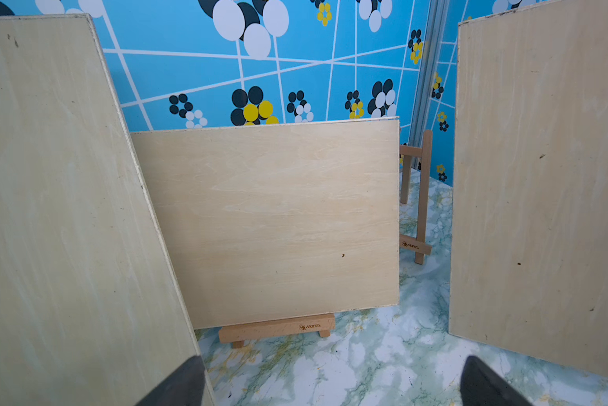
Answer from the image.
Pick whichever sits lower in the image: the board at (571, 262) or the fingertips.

The fingertips.

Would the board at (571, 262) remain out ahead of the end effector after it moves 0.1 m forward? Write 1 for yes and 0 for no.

1

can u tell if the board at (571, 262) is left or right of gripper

Right.

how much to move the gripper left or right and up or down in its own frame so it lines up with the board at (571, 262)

Right: 0.311 m / down: 0.107 m.

